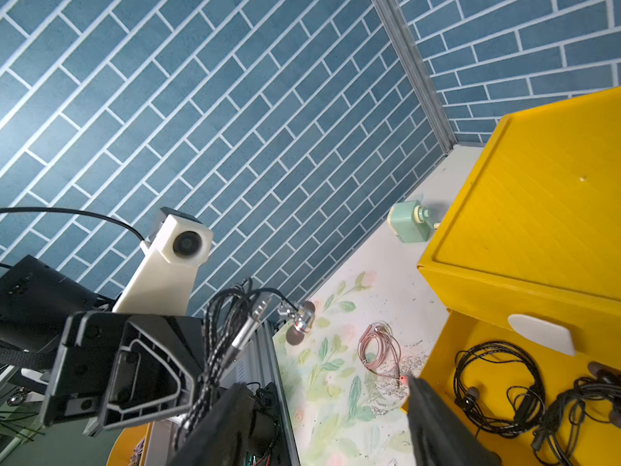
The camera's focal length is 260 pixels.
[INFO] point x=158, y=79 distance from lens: 54.6 cm
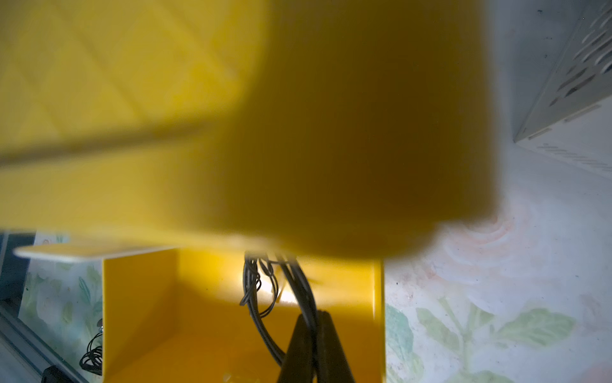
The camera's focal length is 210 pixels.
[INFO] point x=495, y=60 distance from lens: 20.3 cm
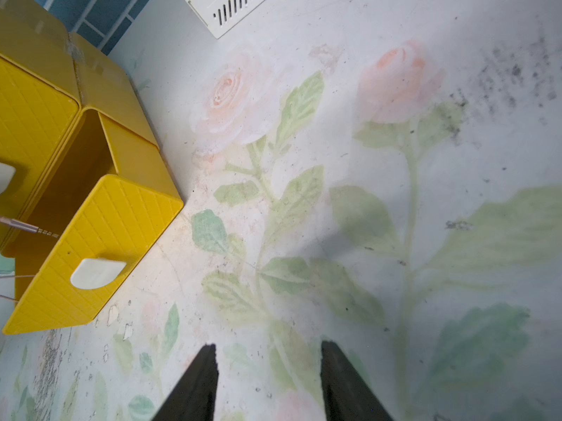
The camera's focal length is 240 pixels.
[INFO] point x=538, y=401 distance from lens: 9.2 cm
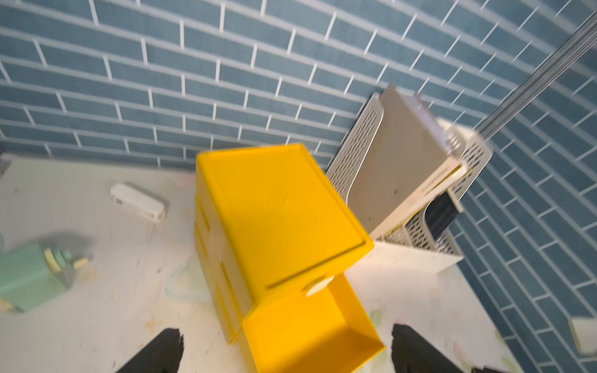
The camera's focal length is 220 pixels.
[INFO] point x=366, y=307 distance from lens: 50.9 cm
